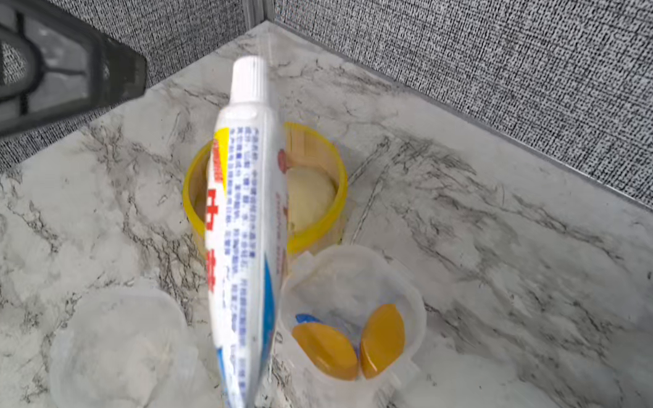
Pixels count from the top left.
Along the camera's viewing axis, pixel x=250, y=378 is 8.8 cm out.
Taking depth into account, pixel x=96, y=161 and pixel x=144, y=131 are 7.9 cm apart.
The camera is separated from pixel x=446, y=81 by 60.1 cm.
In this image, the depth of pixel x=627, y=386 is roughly 36.9 cm.
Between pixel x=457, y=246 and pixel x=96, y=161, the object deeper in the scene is pixel x=96, y=161.
